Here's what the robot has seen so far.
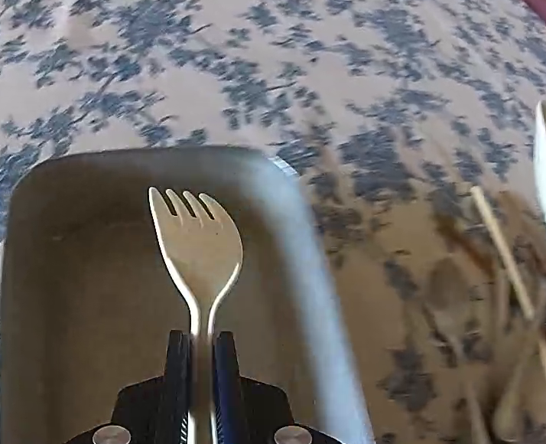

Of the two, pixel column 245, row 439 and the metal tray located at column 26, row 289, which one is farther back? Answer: metal tray located at column 26, row 289
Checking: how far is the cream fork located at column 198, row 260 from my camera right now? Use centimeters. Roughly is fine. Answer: 13
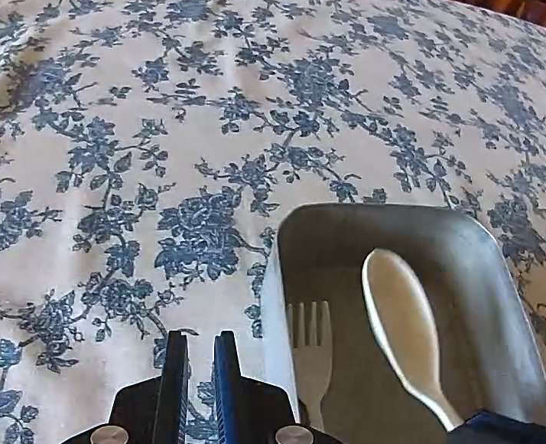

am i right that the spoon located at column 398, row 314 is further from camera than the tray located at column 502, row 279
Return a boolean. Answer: False
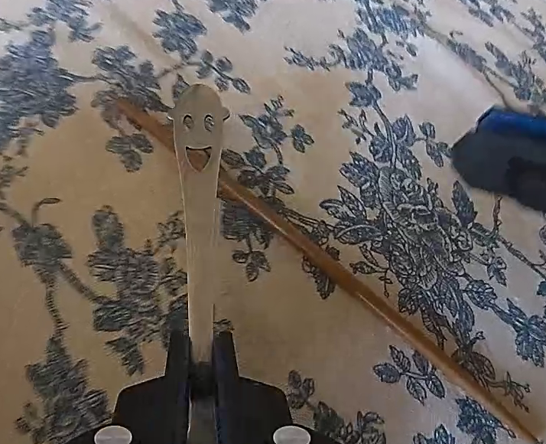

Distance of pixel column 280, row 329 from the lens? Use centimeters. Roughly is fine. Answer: 15
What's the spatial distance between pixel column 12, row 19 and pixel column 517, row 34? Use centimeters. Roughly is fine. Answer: 30
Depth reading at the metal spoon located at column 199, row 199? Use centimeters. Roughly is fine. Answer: 13
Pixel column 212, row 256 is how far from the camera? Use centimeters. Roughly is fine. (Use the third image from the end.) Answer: 13
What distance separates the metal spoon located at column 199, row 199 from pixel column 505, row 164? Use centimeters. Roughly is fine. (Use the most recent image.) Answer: 9
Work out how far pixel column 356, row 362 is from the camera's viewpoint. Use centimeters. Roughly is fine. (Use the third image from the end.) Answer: 22
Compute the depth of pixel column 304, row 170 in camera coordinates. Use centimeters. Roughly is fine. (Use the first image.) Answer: 28
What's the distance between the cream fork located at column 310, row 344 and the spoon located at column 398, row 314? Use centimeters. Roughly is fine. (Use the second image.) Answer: 6
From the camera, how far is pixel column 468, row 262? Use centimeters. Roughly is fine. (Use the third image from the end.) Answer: 27
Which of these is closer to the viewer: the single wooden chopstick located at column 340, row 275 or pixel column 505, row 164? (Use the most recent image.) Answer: pixel column 505, row 164
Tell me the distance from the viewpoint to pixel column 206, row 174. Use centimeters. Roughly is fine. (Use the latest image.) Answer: 13
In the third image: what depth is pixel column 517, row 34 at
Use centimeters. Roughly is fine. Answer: 26
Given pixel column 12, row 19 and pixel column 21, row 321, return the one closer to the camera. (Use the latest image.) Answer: pixel column 21, row 321
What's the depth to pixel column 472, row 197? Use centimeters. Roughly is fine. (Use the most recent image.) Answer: 19
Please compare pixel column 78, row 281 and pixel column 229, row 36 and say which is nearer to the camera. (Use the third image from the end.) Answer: pixel column 78, row 281
